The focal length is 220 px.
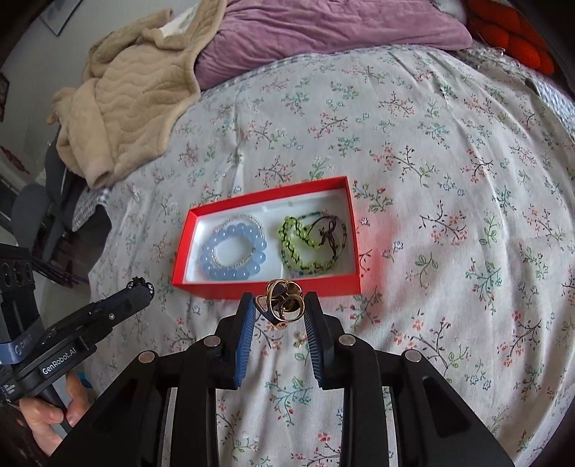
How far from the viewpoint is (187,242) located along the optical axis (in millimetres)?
232

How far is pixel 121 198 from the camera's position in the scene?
517 millimetres

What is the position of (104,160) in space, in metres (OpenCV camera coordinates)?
(-0.567, -0.265, 0.502)

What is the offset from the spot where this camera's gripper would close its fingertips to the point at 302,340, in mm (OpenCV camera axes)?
(18, 52, 61)

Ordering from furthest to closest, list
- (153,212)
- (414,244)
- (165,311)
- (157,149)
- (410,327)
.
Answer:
(157,149) → (153,212) → (165,311) → (414,244) → (410,327)

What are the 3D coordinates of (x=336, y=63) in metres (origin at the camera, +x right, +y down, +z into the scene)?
(0.104, -0.342, 0.307)

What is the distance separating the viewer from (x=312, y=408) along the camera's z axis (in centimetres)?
15.7

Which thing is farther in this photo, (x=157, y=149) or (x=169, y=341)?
(x=157, y=149)

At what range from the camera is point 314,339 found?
83 mm

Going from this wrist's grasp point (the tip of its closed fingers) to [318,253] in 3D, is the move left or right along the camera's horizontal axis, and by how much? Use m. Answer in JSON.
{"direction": "right", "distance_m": 0.030}

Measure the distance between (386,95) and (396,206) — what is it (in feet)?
0.64

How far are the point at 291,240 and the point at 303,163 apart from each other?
127mm

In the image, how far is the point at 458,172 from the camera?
185 mm

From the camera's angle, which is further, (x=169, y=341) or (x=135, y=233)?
(x=135, y=233)

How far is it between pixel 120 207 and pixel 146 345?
18.54 inches

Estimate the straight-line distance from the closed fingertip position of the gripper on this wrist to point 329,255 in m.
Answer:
0.07

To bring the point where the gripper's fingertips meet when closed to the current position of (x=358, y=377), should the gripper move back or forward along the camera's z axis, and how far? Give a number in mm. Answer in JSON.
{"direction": "back", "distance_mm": 71}

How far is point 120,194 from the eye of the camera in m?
0.52

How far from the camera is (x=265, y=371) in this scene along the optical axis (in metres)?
0.19

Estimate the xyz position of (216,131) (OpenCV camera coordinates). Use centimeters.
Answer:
(-11.9, -20.5, 35.6)

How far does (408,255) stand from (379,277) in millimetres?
35

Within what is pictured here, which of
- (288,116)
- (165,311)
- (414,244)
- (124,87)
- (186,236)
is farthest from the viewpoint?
(124,87)

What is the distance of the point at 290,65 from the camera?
1.144 ft

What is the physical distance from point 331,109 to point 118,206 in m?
0.63

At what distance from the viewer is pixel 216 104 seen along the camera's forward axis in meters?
0.38

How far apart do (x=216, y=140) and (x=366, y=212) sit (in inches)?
11.47

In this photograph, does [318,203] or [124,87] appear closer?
[318,203]
